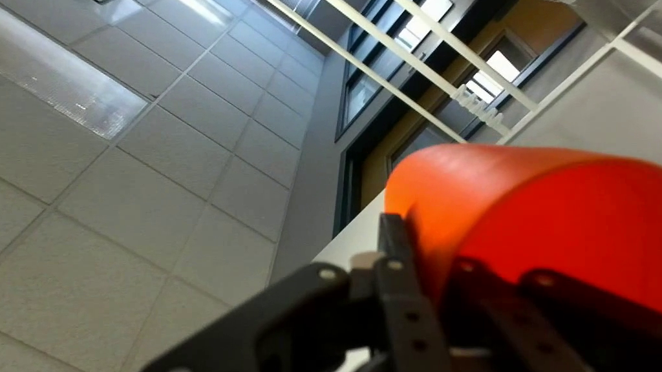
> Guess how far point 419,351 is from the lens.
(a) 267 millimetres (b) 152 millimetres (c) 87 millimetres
(c) 87 millimetres
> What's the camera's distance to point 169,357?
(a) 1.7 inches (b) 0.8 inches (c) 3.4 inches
(c) 3.4 inches
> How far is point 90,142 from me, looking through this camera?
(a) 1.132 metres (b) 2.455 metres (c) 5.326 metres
(b) 2.455 metres
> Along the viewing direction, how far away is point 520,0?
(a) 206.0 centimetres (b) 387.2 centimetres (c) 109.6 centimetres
(b) 387.2 centimetres
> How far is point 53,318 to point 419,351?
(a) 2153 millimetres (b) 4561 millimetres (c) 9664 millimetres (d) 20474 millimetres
(a) 2153 millimetres
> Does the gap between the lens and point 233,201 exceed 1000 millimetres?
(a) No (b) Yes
(b) Yes
